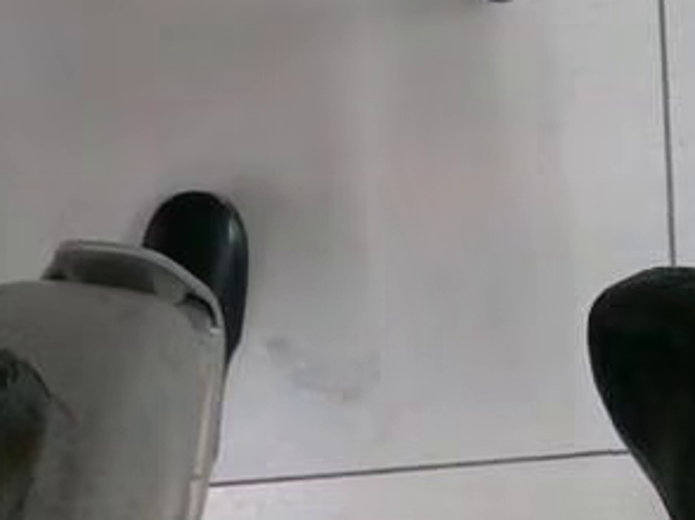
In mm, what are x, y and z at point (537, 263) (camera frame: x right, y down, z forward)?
(117, 2, 620)

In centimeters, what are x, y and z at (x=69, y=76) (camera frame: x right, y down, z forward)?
(-17.4, -11.5, 58.1)

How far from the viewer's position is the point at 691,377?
89 mm

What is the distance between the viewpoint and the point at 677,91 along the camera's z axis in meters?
0.62

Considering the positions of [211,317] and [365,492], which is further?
[365,492]

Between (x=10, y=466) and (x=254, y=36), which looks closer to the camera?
(x=10, y=466)

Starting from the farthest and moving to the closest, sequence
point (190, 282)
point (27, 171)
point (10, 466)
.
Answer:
point (27, 171)
point (190, 282)
point (10, 466)

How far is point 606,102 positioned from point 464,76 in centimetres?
9.0

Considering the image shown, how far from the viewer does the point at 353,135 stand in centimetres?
60.1

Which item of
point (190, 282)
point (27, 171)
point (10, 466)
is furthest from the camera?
point (27, 171)

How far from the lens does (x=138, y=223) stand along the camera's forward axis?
1.945 feet

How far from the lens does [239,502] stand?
61.9cm

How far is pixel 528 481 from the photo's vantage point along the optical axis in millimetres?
639

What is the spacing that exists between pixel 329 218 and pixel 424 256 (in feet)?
0.21

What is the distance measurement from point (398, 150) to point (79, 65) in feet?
0.68

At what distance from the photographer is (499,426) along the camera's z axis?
627 millimetres

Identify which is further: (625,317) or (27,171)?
(27,171)

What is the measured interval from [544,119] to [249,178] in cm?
18.8

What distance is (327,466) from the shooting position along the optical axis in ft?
2.02

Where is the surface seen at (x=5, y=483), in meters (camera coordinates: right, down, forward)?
(-0.032, 0.021, 0.086)

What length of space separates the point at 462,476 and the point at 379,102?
0.25 meters

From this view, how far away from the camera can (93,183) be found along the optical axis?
0.59 meters

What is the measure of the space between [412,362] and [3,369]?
20.91 inches
